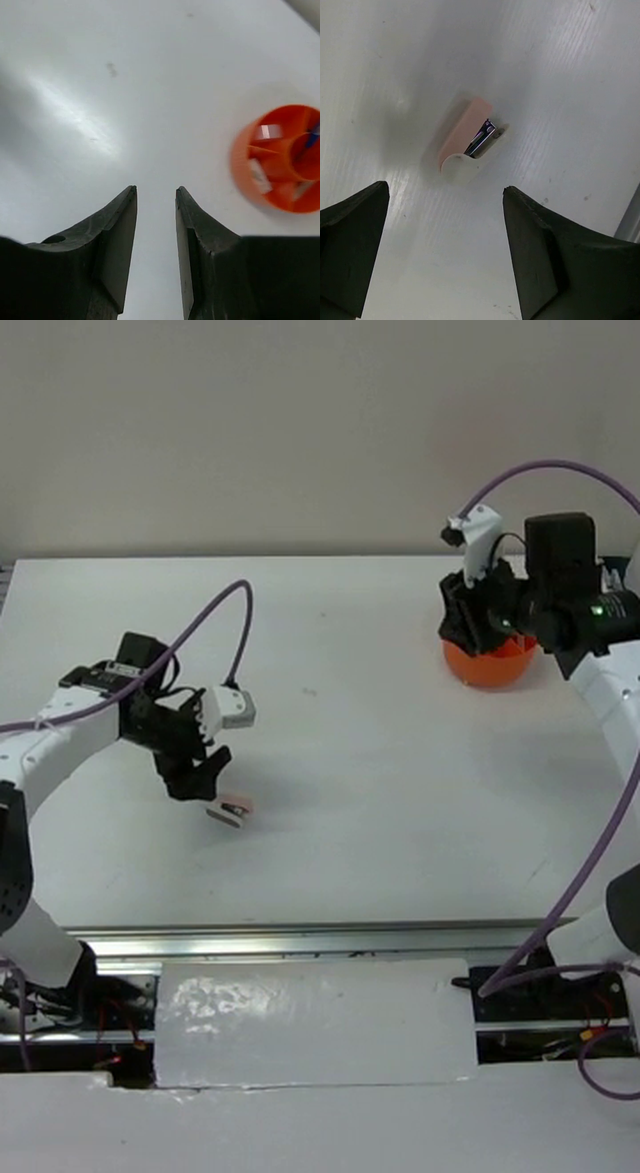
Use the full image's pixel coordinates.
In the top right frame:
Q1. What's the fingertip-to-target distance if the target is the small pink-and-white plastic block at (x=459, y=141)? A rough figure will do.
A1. 6 cm

